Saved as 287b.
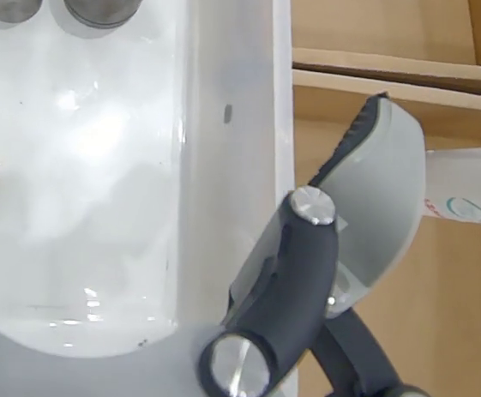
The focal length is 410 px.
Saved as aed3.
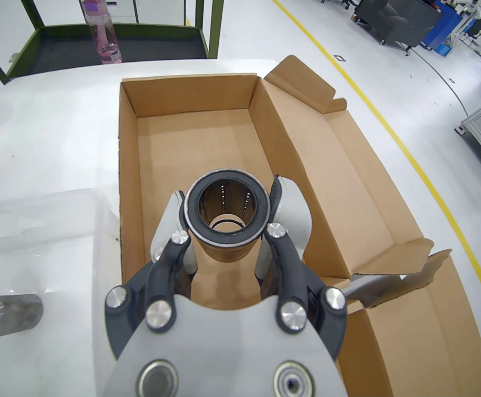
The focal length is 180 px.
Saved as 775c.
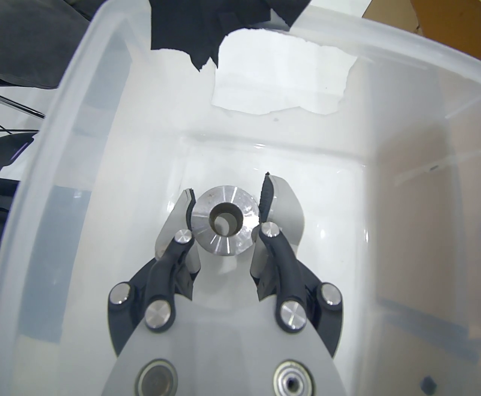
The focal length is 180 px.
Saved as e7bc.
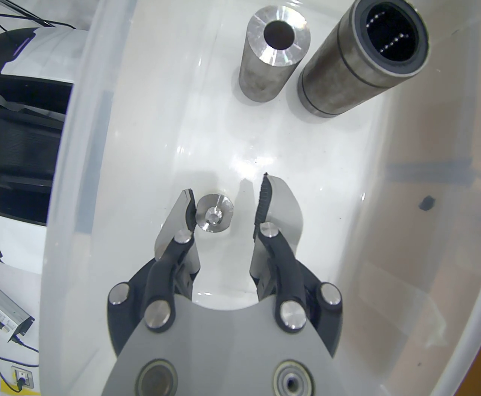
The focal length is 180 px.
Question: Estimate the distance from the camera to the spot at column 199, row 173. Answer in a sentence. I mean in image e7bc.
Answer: The z-distance from the camera to the spot at column 199, row 173 is 153 millimeters.

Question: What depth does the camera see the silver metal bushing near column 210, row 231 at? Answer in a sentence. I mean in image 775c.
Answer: Along the camera's viewing axis, the silver metal bushing near column 210, row 231 is 97 millimeters out.

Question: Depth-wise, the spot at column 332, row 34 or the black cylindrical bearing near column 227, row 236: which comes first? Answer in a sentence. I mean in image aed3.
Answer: Of the spot at column 332, row 34 and the black cylindrical bearing near column 227, row 236, nearest the camera position is the black cylindrical bearing near column 227, row 236.

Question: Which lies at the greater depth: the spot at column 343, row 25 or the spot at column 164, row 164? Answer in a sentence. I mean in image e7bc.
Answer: Between the spot at column 343, row 25 and the spot at column 164, row 164, the one lying at greater depth is the spot at column 164, row 164.

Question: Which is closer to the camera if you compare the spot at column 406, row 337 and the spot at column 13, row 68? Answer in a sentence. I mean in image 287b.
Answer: Looking at the spot at column 406, row 337 and the spot at column 13, row 68, the camera sits closer to the spot at column 13, row 68.

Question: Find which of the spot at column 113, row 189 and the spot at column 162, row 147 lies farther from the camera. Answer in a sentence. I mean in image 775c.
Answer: Comparing how far the spot at column 113, row 189 and the spot at column 162, row 147 are from the camera, the farther is the spot at column 162, row 147.

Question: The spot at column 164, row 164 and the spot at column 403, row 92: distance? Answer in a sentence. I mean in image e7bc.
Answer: The direct distance between the spot at column 164, row 164 and the spot at column 403, row 92 works out to 214 millimeters.

